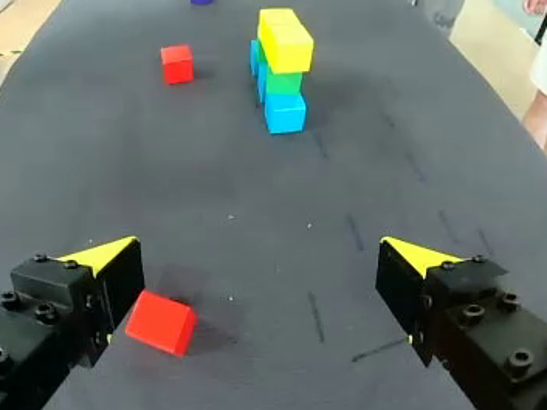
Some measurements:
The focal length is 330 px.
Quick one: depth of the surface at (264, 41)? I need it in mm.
About 259 millimeters

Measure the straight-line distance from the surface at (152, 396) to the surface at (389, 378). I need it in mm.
About 146 millimeters

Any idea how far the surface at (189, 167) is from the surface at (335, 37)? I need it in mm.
About 283 millimeters

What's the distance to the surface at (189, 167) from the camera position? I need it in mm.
About 265 millimeters

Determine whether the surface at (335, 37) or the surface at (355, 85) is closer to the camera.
The surface at (355, 85)

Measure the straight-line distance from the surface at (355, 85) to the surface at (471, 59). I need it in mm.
About 2092 millimeters

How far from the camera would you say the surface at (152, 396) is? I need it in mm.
About 169 millimeters

